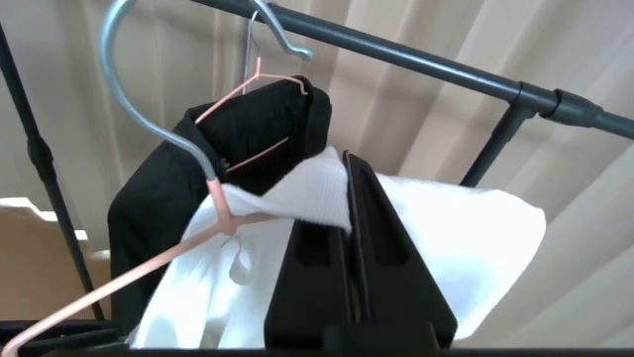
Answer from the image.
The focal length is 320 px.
pixel column 119, row 180 depth beyond pixel column 441, row 127 ... 35.8 cm
distance from pixel column 168, row 84 to pixel column 119, row 180 ... 44.5 cm
excess range of pixel column 31, row 250 relative to pixel column 264, row 149 ... 71.3 cm
pixel column 37, row 66 camera range ... 82.8 cm
camera range to pixel column 60, row 288 ... 118.7 cm
depth of pixel column 168, row 84 ... 76.5 cm
direct distance pixel column 31, row 250–pixel column 37, row 66 ... 81.1 cm
